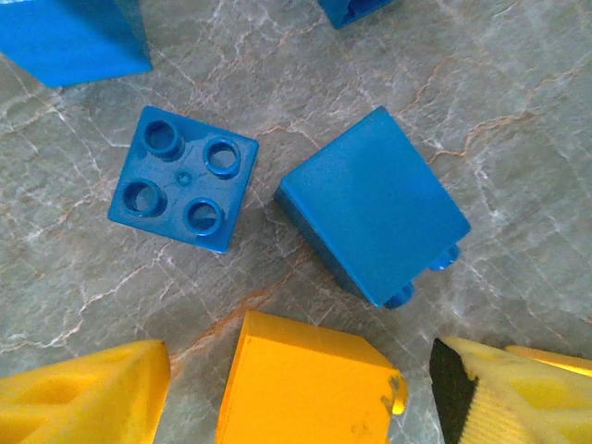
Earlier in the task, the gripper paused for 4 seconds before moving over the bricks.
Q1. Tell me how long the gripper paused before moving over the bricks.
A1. The gripper paused for 4 seconds.

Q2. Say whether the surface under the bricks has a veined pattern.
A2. Yes, the surface has a veined pattern.

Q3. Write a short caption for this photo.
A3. Toy bricks on a marbled surface

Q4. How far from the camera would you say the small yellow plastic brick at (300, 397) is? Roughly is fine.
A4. 3 inches

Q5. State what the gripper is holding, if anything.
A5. The gripper isn't holding anything.

